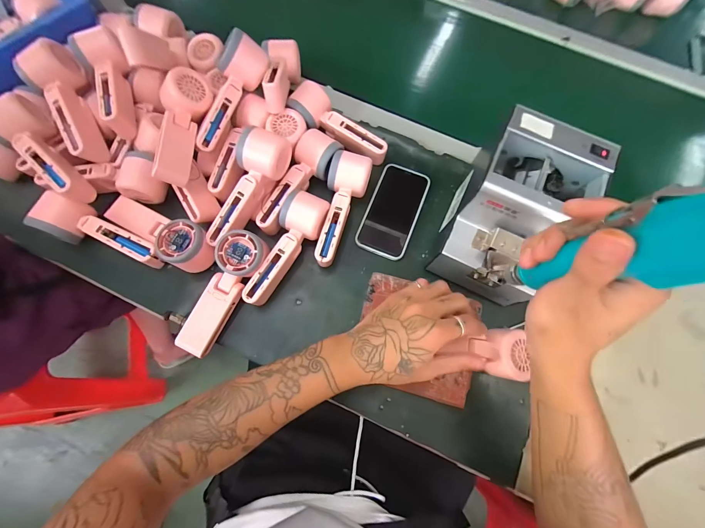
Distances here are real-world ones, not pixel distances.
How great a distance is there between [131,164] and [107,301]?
1.400 feet

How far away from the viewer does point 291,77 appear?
1.559 feet

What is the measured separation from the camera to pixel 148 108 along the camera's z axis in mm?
446

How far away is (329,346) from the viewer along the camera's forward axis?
0.32 metres

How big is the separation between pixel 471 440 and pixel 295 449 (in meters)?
0.29

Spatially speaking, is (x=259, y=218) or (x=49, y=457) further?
(x=49, y=457)

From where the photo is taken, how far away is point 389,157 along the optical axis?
47.3 centimetres

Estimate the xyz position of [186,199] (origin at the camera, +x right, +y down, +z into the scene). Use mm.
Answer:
(-227, -88, 410)

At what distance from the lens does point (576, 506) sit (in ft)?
0.83

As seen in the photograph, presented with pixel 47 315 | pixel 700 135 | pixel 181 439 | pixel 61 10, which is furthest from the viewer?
pixel 700 135

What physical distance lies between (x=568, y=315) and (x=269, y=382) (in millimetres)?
267

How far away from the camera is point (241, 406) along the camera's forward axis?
0.30m

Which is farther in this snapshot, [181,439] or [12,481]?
[12,481]

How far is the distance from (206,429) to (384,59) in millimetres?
1551

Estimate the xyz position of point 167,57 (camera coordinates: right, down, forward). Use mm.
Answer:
(-263, -293, 425)

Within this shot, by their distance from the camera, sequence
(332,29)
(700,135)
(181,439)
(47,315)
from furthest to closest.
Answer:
(332,29) → (700,135) → (47,315) → (181,439)

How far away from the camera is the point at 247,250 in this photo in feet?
1.26

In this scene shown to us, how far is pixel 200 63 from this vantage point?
1.505ft

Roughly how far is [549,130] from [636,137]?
1081 millimetres

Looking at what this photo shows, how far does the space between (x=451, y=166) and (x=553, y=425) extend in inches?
14.36

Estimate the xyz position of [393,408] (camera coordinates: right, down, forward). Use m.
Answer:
(0.053, 0.183, 0.382)

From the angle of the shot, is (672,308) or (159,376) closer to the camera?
(672,308)

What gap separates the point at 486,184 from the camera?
31.1 centimetres
